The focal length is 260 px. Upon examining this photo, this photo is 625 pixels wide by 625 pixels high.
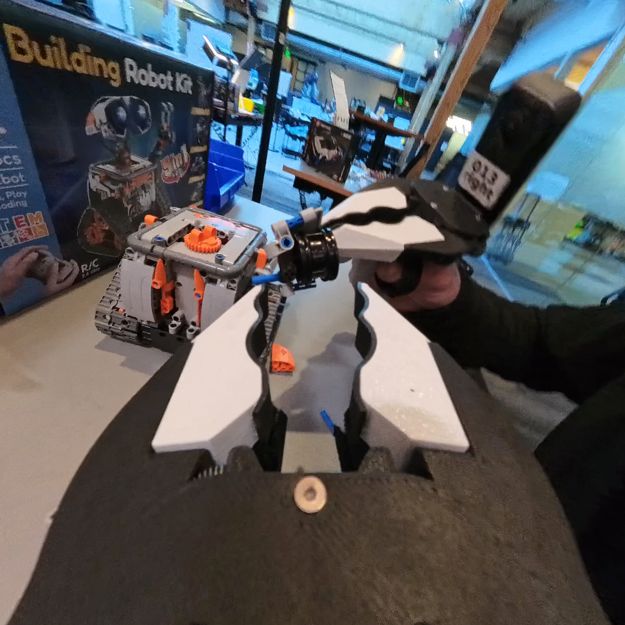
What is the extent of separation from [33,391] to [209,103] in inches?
15.84

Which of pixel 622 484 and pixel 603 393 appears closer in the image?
pixel 622 484

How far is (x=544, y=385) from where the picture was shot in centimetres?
34.4

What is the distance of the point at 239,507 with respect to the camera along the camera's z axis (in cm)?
4.7

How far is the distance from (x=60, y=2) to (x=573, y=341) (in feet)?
16.496

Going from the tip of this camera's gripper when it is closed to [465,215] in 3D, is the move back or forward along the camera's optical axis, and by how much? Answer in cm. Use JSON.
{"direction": "forward", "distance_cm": 6.0}

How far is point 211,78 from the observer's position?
0.358 metres

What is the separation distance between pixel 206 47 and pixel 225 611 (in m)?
3.330

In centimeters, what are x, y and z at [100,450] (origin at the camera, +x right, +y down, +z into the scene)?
(-4.9, 3.2, 6.0)

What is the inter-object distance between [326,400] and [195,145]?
0.395 m

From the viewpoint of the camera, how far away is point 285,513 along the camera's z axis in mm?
47

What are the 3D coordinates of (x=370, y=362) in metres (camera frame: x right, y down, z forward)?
(0.019, 0.016, 0.083)

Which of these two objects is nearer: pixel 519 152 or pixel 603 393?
pixel 519 152

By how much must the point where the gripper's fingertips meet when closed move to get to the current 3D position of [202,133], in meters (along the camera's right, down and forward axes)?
(-0.162, -0.248, 0.234)

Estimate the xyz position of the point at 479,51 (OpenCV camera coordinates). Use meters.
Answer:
(1.780, -2.770, 2.787)

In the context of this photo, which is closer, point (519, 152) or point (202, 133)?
point (519, 152)

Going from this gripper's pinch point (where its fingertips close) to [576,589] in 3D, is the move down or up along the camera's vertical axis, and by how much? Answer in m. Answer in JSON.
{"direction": "down", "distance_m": 0.059}

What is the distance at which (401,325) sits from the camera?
10.0 cm

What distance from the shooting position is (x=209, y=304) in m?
0.209

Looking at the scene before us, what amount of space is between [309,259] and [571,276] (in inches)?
181.36

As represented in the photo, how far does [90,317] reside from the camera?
0.880ft

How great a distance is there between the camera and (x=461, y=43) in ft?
15.171

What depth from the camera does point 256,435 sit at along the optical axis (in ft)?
0.239

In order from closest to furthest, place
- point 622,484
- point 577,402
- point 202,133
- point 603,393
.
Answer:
point 622,484, point 603,393, point 577,402, point 202,133

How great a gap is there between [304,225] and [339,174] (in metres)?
1.655

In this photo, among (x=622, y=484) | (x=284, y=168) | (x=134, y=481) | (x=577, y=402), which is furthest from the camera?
(x=284, y=168)

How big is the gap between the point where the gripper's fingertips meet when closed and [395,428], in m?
0.100
